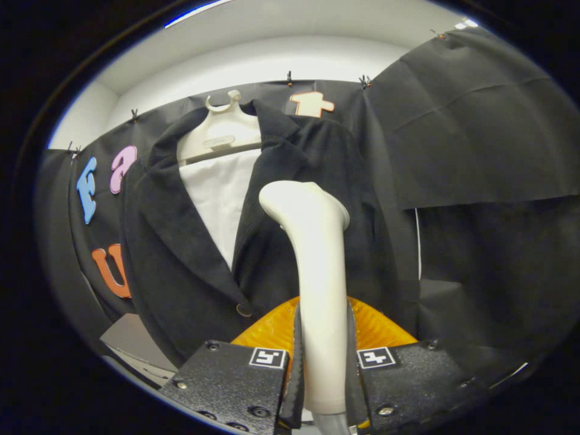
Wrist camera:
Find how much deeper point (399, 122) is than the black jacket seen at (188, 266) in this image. 42.7 centimeters
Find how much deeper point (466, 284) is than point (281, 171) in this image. 24.7 centimeters
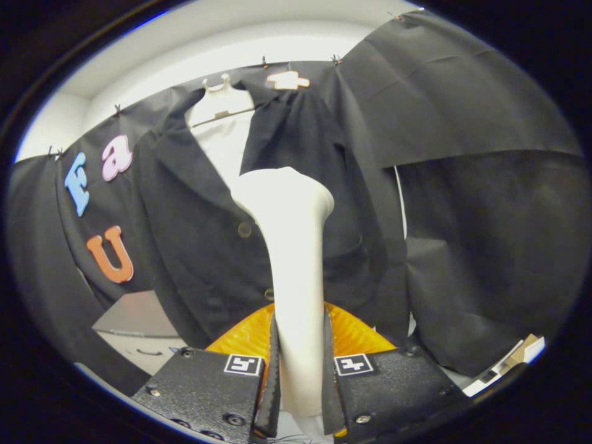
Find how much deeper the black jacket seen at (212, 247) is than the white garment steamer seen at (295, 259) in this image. 17.4 centimeters
